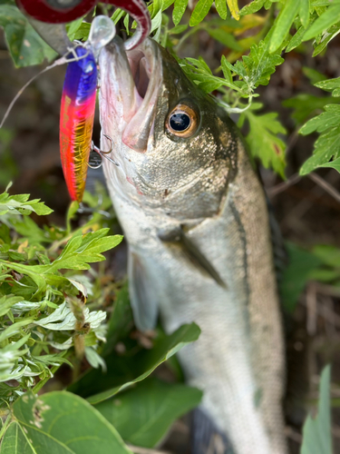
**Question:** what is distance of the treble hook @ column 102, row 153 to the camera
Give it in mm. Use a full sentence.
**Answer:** Measured from the camera, the treble hook @ column 102, row 153 is 360 millimeters away.

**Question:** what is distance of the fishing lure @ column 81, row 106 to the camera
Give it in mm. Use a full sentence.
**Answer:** Measured from the camera, the fishing lure @ column 81, row 106 is 322 millimeters away.

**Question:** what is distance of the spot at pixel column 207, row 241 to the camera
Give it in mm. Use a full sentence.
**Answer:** Measured from the camera, the spot at pixel column 207, row 241 is 457 millimeters away.

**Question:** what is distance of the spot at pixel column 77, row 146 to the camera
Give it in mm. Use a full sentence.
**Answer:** Measured from the camera, the spot at pixel column 77, row 146 is 339 millimeters away.

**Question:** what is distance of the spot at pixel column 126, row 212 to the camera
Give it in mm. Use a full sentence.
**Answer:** Measured from the camera, the spot at pixel column 126, row 212 is 422 millimeters away.

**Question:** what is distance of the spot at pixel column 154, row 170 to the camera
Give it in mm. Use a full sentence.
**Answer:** Measured from the camera, the spot at pixel column 154, row 170 is 374 millimeters away.

